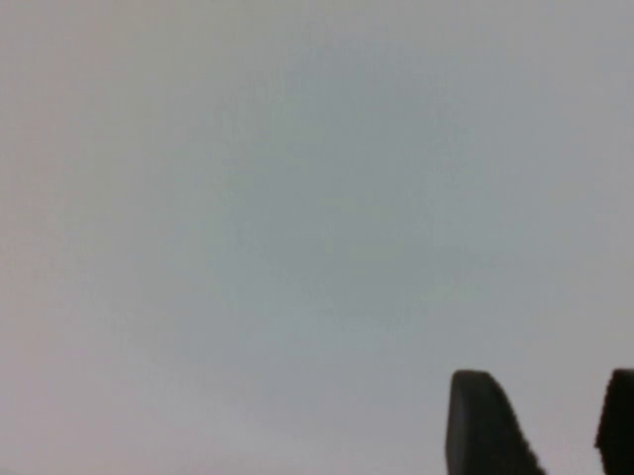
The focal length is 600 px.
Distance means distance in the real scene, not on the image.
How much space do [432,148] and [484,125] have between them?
0.03 meters

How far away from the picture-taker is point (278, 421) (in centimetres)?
36.1

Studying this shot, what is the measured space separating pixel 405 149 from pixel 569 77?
0.08 meters

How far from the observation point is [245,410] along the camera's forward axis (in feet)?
1.20

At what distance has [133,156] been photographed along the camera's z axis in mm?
332

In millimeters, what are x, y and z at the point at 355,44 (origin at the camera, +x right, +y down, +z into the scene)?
(21, -94, 280)

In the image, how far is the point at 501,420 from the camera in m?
0.09

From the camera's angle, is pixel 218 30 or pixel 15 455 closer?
pixel 218 30

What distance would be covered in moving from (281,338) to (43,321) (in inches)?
6.31

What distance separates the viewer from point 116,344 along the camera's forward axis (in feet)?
1.24

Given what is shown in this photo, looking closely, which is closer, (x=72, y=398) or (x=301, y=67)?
(x=301, y=67)

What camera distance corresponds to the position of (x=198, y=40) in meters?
0.30

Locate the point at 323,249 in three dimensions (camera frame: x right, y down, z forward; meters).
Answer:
(0.008, 0.003, 0.320)

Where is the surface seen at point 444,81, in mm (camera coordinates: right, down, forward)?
(62, -74, 275)

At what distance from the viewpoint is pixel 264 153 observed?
0.31 m

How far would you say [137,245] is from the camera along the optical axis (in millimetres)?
351

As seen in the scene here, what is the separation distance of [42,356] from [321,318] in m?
0.20

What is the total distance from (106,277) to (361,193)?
167mm

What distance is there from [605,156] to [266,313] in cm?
18.9

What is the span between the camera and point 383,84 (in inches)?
11.13
